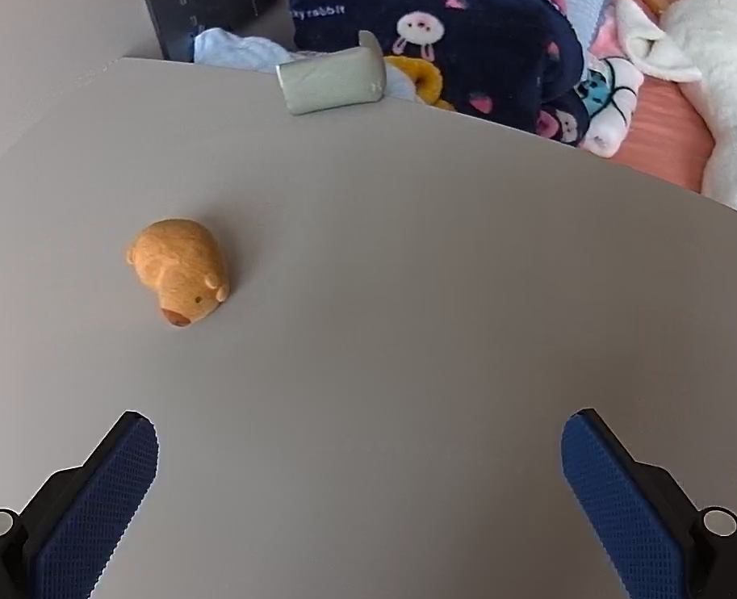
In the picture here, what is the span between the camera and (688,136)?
66.6 cm

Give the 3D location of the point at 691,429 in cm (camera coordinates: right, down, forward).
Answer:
(12.9, 5.2, 16.4)

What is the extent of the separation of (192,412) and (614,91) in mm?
720

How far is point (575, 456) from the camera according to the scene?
102 millimetres

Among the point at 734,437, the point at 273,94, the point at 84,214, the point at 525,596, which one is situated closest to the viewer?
the point at 525,596

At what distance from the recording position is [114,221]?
0.242 meters

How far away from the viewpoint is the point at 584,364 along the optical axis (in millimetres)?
183

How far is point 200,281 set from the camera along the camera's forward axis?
0.620ft

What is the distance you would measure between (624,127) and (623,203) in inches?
19.20

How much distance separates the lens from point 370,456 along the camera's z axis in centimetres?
16.9

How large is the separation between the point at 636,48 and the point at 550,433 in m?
0.803

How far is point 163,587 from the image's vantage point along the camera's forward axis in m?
0.143

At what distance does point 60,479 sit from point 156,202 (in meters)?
0.199

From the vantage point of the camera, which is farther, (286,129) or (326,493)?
(286,129)

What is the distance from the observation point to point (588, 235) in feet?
0.718

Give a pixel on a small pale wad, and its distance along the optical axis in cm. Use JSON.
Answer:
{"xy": [333, 87], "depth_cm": 26.7}

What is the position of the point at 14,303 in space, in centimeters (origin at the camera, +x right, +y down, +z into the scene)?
(-18.7, 0.3, 21.5)

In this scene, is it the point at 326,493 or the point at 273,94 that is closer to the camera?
the point at 326,493
